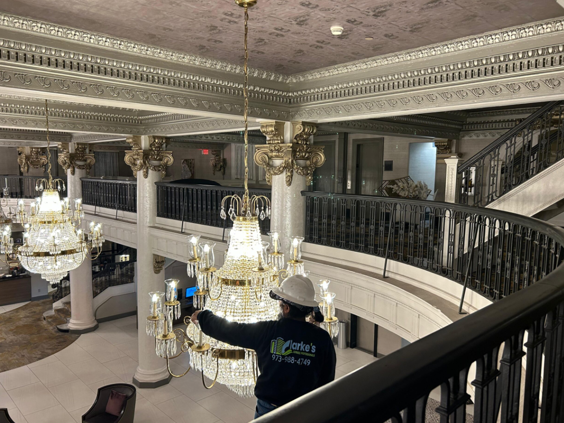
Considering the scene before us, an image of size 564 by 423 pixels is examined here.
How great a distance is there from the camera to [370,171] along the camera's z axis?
12324 millimetres

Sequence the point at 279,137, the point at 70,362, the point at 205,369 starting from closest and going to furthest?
the point at 205,369 < the point at 279,137 < the point at 70,362

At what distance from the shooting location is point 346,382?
0.64m

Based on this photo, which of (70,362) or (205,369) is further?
(70,362)

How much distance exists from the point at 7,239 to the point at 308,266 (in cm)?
519

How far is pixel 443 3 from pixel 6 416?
30.8 ft

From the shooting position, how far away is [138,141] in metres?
9.70

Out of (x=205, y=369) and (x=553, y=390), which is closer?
(x=553, y=390)

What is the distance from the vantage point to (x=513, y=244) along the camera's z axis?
343cm

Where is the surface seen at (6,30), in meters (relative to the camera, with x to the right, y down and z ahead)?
(-2.33, -1.53, 3.62)

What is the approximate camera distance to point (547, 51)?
12.1 ft

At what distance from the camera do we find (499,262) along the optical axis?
11.8ft

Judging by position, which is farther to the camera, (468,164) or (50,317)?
(50,317)

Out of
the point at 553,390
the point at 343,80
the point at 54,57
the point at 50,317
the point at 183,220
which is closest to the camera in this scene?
the point at 553,390

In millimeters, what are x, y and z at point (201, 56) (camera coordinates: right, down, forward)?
(-911, -1751, 4814)

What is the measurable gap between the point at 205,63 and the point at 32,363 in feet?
35.6

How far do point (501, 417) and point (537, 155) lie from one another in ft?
18.8

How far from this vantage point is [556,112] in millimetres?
6446

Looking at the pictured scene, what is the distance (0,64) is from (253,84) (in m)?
2.82

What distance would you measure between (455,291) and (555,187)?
7.19 ft

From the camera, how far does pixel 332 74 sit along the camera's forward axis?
212 inches

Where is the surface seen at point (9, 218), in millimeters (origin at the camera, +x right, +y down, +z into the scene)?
(-9328, 234, 14586)

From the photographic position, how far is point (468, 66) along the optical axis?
4.20 metres
